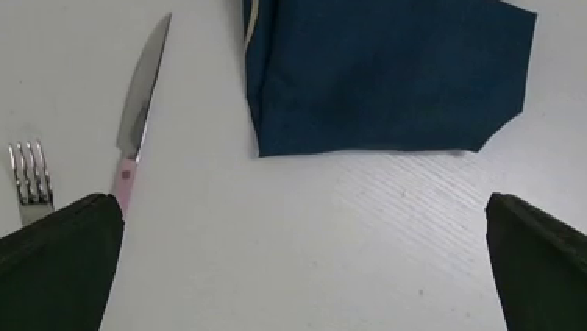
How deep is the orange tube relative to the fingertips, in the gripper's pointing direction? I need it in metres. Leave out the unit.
Orange tube not visible
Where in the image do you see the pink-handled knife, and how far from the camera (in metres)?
(141, 103), 0.473 m
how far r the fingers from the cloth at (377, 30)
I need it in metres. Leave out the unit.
0.350
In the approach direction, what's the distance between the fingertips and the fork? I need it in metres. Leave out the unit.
0.181
